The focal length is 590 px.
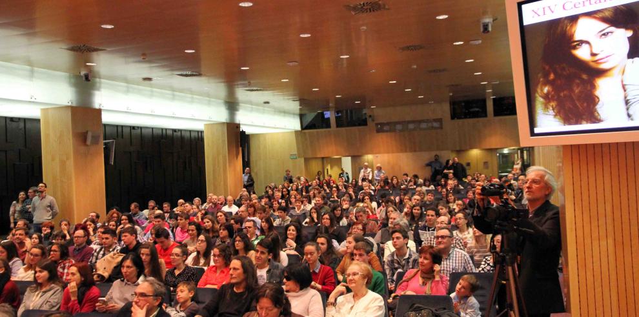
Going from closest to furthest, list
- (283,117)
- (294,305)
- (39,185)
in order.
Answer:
1. (294,305)
2. (39,185)
3. (283,117)

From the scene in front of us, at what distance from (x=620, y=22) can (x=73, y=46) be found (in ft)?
31.2

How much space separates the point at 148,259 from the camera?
583 centimetres

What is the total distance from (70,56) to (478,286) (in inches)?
361

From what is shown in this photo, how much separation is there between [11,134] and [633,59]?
1558cm

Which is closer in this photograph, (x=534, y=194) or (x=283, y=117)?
(x=534, y=194)

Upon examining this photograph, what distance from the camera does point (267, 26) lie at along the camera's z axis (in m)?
9.23

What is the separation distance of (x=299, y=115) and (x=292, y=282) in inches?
890

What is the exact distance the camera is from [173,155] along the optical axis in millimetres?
21984

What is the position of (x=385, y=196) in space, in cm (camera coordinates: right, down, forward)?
(156, 90, 1400)

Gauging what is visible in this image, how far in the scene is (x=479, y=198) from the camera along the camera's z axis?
309cm

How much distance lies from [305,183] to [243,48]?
1012 cm

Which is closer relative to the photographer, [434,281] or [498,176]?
[434,281]

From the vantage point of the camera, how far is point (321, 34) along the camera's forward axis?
1000 cm

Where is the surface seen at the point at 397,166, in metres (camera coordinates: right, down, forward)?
(3.37, 0.36, 25.56)

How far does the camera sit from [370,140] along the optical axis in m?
26.0

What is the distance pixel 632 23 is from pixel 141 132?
19.0 m

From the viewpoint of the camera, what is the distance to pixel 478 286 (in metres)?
4.70

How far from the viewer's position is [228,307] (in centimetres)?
477

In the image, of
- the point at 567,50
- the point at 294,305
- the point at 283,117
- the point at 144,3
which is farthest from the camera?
the point at 283,117

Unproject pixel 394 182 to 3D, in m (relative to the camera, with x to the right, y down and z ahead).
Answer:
(2.42, 0.78, 19.14)

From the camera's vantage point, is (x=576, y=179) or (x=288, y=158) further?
(x=288, y=158)

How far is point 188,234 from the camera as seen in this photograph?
9398mm
